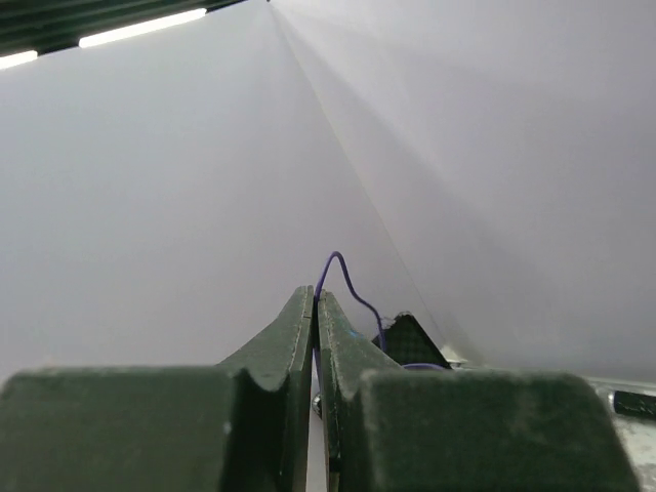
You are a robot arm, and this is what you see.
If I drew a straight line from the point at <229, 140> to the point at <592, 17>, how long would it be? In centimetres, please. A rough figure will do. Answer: 59 cm.
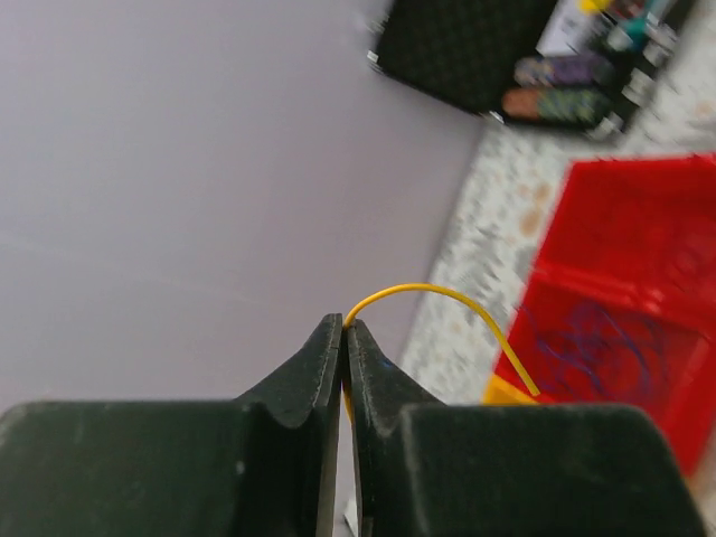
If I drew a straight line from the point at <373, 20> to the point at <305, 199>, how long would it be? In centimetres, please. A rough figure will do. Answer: 28 cm.
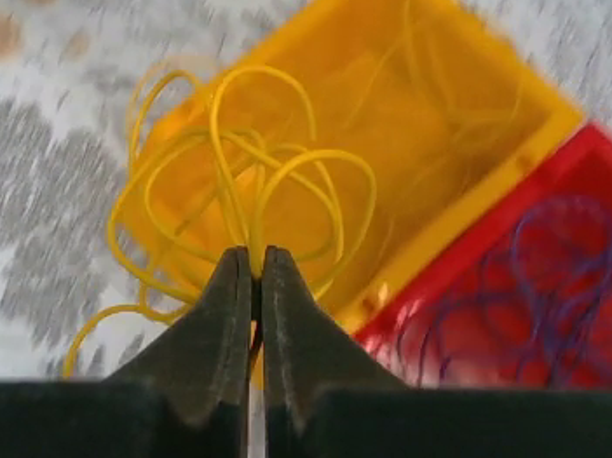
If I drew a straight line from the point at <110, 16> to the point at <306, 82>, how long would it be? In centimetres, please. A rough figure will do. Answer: 13 cm.
